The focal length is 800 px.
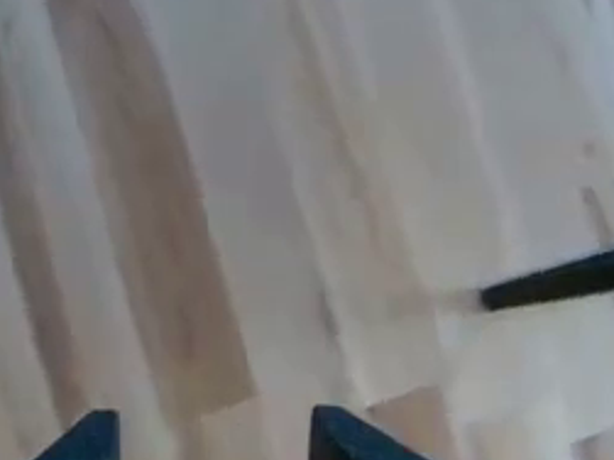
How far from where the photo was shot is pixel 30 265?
0.330 meters

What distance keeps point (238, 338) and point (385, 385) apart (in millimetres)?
71

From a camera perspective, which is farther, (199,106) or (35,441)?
(199,106)

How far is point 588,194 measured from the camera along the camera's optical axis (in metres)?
0.414

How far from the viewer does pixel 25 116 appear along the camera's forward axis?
1.114 ft

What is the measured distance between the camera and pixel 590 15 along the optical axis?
16.94 inches

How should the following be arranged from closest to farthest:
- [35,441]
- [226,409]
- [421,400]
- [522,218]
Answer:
[35,441], [226,409], [421,400], [522,218]

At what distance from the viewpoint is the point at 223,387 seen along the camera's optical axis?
0.347 metres

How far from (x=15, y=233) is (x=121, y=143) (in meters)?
0.062

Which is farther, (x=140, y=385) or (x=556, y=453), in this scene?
(x=556, y=453)

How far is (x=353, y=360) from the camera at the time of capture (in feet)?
1.203

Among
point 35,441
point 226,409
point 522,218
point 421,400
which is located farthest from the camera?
point 522,218

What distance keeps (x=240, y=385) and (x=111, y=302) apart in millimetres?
68

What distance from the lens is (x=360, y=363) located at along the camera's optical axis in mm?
367

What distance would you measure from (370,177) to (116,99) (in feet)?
0.400

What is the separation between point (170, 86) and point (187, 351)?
119mm

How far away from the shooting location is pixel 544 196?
1.336ft

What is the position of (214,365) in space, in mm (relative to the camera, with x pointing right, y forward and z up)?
(-41, 347, -60)

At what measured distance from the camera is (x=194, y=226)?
35.4 cm

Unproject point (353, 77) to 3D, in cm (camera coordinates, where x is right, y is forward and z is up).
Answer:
(1.9, 38.9, 7.0)

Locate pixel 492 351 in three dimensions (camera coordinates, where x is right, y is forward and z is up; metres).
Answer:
(0.083, 0.387, -0.057)

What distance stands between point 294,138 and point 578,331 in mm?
162

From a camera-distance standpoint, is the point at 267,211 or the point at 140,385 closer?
the point at 140,385
